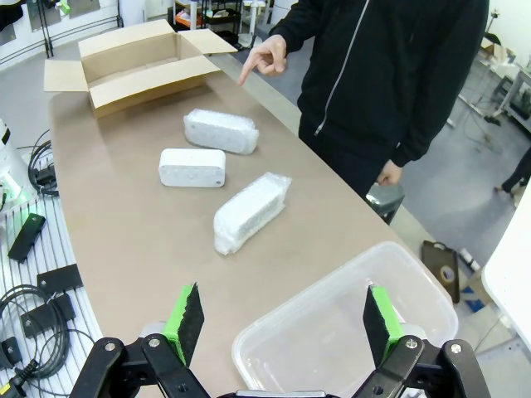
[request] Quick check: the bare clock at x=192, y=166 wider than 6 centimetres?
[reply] Yes.
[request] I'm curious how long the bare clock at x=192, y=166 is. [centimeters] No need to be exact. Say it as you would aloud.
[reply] Thirteen centimetres.
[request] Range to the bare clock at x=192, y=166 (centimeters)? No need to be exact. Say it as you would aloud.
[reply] Fifty-eight centimetres.
